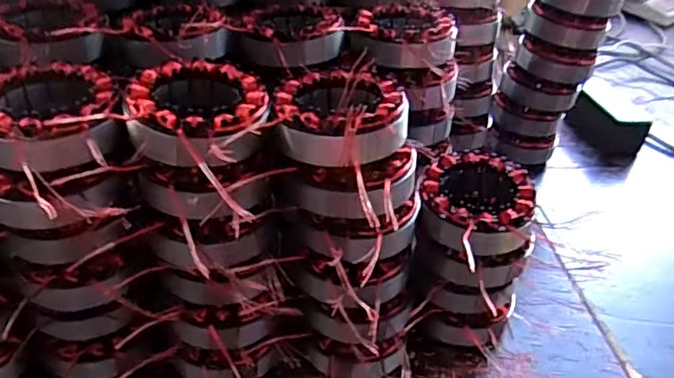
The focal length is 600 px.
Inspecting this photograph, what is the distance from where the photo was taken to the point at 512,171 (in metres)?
0.460

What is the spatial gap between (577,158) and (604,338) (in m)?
0.330

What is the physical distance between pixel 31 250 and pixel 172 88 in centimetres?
14.0

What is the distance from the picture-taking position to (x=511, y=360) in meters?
0.499

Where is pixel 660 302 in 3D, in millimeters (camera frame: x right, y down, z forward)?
(311, 109, 579)

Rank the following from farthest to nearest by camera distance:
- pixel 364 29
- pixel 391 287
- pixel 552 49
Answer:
pixel 552 49
pixel 364 29
pixel 391 287

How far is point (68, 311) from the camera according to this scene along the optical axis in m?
0.409

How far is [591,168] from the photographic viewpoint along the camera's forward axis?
0.780m

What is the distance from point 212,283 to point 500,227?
200 millimetres

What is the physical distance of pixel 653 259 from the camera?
25.22 inches

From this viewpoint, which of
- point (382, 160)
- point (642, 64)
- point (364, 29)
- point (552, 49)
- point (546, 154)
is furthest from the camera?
point (642, 64)

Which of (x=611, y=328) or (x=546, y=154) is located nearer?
(x=611, y=328)

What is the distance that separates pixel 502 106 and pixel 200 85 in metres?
0.434

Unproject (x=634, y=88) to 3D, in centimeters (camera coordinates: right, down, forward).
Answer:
(48.2, -16.4, 97.9)

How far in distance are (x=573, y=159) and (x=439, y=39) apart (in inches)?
15.73

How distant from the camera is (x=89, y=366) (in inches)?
17.54

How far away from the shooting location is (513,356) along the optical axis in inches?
19.78

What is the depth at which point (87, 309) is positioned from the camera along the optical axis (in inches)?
16.58

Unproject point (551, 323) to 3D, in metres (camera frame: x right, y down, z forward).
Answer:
(0.191, 0.120, 0.536)

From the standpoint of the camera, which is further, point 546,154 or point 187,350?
point 546,154

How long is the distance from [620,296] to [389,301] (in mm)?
267

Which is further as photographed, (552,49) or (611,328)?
(552,49)

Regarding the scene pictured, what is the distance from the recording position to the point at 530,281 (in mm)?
572
